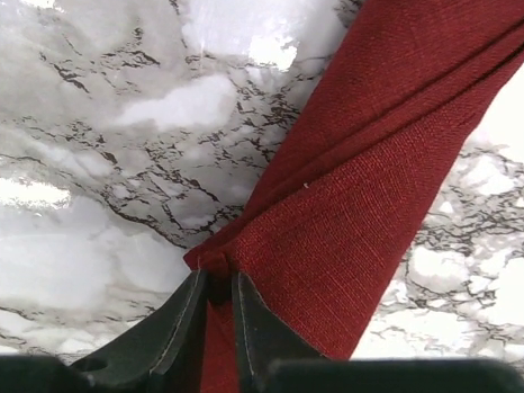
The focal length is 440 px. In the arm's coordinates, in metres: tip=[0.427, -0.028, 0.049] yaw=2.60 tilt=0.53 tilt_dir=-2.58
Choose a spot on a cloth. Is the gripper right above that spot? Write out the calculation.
Cloth: pixel (449, 24)
Spot straight below the gripper: (216, 278)
Error right in the image ~ 0.077 m
Error up in the image ~ 0.080 m
Image right, in the arm's axes = (cos(yaw), sin(yaw)) = (cos(2.60), sin(2.60)) = (-0.857, 0.516)
Image up, in the arm's axes = (-sin(yaw), cos(yaw)) = (-0.516, -0.857)
Move = error right * image right + error up * image up = 0.077 * (-0.857, 0.516) + 0.080 * (-0.516, -0.857) = (-0.107, -0.029) m
Target = tip + move = (0.427, -0.028) + (-0.107, -0.029) = (0.320, -0.057) m
Length of the move = sqrt((-0.107)**2 + (-0.029)**2) = 0.111 m
Lined up (within 0.02 m)? 0.111 >= 0.02, so no
